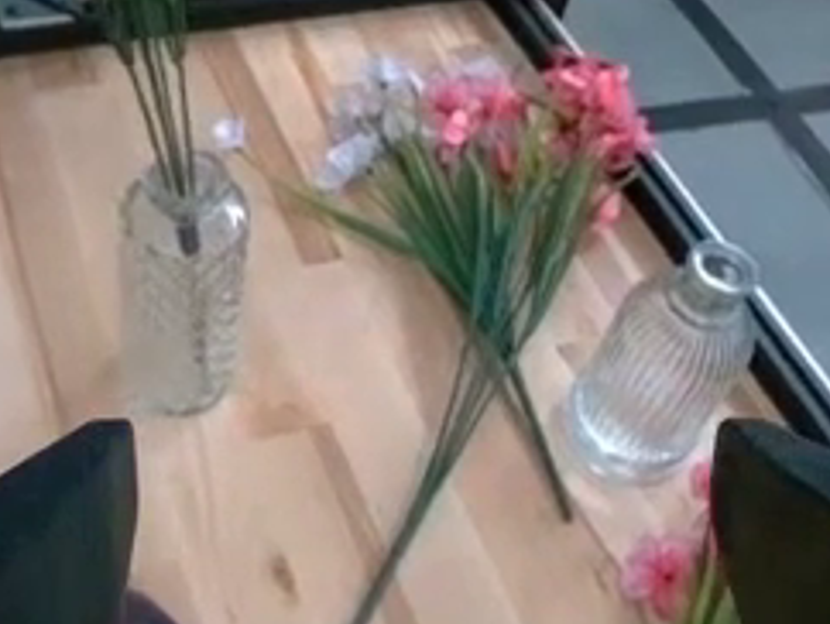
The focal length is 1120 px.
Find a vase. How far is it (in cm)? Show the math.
Position in the image: (183, 252)
Opposite edges: (121, 284), (241, 284)
Apparent size = 241 - 121 = 120 px
Physical size: about 5.2 cm
Depth = focal length * physical size / apparent size = 1120 * 5.2 / 120 = 48.5 cm
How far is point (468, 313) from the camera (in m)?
0.590
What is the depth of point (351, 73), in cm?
70.6
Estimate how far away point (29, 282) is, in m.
0.566
